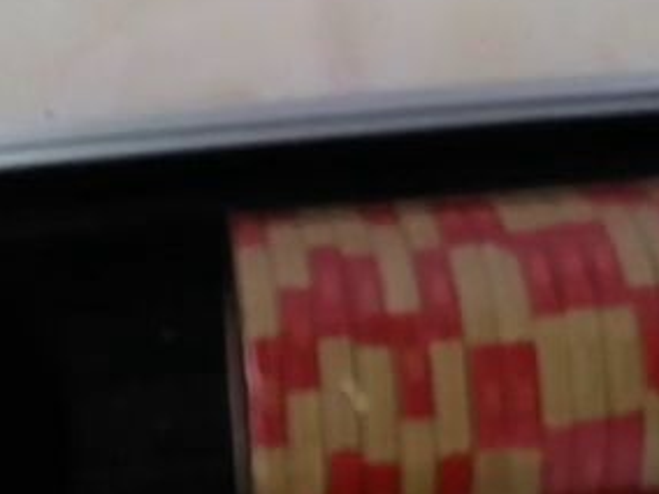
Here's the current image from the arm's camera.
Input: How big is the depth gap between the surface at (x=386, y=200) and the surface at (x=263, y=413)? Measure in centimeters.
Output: 2.3 centimetres
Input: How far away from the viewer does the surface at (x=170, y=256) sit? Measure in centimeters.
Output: 12.6 centimetres
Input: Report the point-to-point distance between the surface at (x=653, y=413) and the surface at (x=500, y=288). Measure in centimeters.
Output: 1.9 centimetres
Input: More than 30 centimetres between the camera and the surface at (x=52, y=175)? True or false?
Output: false
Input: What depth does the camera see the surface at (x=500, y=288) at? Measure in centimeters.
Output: 11.1 centimetres
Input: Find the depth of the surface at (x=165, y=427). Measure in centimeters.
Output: 12.6 centimetres
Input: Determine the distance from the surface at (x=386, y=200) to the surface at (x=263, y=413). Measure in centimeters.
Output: 3.3 centimetres
